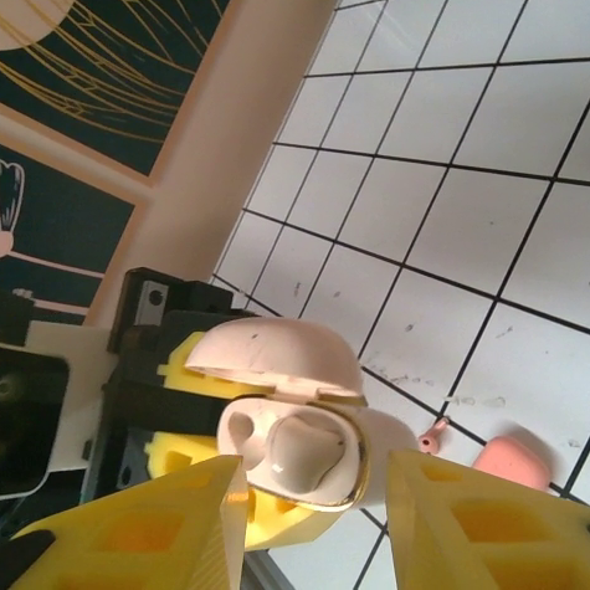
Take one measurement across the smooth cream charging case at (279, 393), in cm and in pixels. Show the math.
Physical span ≈ 5.2 cm
Edge pixels: (227, 322), (362, 506)
Span in the image = √((362 - 227)² + (506 - 322)²) = 228 px
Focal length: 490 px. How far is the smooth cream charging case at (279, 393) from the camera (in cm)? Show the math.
Depth = focal length × physical span / span in the image = 490 × 5.2 / 228 = 11.2 cm
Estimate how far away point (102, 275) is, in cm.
68.0
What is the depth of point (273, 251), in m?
0.601
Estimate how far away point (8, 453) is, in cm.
13.6
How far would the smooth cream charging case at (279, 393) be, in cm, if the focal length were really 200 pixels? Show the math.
Depth = focal length × physical span / span in the image = 200 × 5.2 / 228 = 4.6 cm
